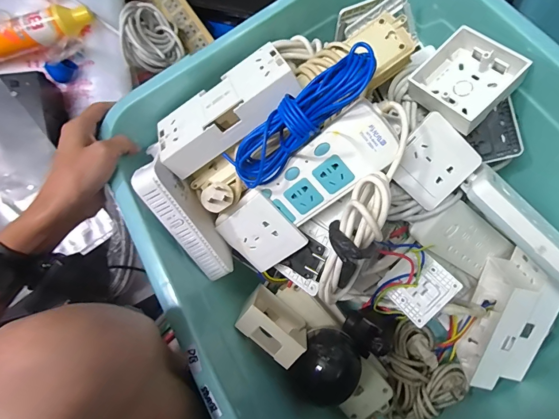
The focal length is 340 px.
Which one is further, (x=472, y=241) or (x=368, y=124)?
(x=472, y=241)

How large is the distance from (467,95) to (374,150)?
0.13 m

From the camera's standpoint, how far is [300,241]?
1.338ft

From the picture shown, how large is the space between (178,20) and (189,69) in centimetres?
43.4

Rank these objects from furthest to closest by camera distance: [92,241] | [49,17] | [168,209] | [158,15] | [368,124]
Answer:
[158,15]
[49,17]
[92,241]
[168,209]
[368,124]

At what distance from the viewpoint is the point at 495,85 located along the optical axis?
1.175 feet

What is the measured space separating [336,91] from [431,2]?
20.7 centimetres

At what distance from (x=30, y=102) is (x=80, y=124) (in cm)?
27.1

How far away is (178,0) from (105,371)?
0.79 m

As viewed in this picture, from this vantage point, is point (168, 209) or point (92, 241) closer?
point (168, 209)

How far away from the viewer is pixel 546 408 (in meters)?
0.40

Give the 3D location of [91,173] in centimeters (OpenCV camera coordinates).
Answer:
(-19.0, -3.6, 35.8)

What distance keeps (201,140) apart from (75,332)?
0.717 ft

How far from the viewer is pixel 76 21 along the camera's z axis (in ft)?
2.03

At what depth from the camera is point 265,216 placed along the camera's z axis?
0.40 m

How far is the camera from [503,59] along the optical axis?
13.81 inches

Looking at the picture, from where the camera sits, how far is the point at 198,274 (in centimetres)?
41.0

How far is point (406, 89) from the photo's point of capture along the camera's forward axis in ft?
1.28

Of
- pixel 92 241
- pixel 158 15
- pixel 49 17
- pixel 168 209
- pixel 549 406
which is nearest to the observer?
pixel 168 209

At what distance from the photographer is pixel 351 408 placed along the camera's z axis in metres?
0.49

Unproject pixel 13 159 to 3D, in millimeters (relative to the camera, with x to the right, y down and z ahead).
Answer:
(-397, -75, 537)

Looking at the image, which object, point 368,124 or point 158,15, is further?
point 158,15

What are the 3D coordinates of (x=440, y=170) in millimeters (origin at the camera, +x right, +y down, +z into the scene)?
(187, -45, 376)
